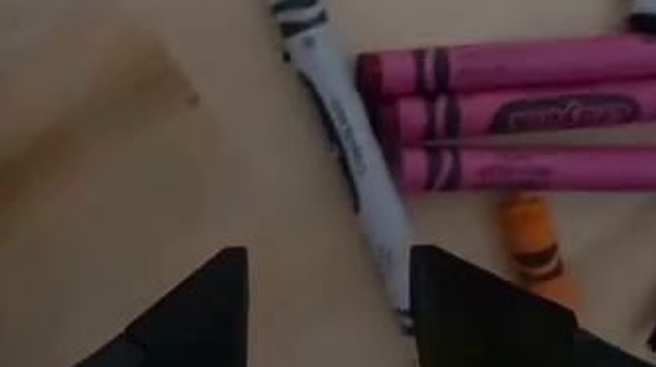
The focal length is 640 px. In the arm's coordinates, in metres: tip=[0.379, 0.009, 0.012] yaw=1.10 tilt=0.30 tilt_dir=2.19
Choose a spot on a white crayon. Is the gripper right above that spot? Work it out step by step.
White crayon: pixel (338, 114)
Spot straight below the gripper: (324, 263)
Error right in the picture ~ 0.002 m
Error up in the picture ~ 0.028 m
Picture right, in the arm's axes = (cos(yaw), sin(yaw)) = (cos(1.10), sin(1.10)) = (0.454, 0.891)
Picture up, in the arm's axes = (-sin(yaw), cos(yaw)) = (-0.891, 0.454)
Move = error right * picture right + error up * picture up = 0.002 * (0.454, 0.891) + 0.028 * (-0.891, 0.454) = (-0.024, 0.014) m
New position = tip + move = (0.379, 0.009) + (-0.024, 0.014) = (0.355, 0.023) m
Length of the move = sqrt((-0.024)**2 + 0.014**2) = 0.028 m
Lined up (within 0.02 m)? 0.028 >= 0.02, so no
